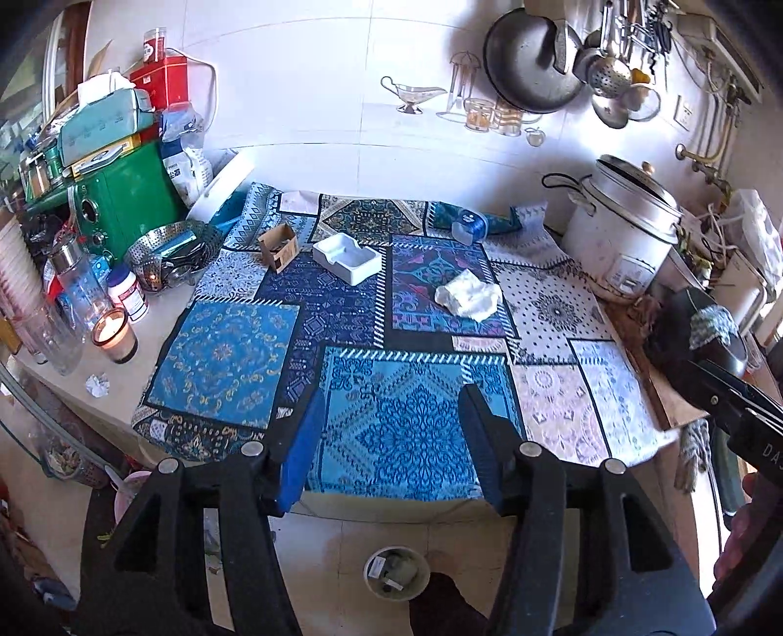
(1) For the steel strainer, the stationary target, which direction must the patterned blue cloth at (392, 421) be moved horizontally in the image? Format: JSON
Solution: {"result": "left"}
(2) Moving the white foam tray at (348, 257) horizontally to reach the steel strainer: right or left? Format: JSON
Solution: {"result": "left"}
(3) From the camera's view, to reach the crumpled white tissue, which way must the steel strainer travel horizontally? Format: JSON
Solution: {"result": "right"}
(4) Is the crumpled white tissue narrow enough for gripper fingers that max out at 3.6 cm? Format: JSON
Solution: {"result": false}
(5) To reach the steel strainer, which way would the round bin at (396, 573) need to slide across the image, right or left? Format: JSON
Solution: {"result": "left"}
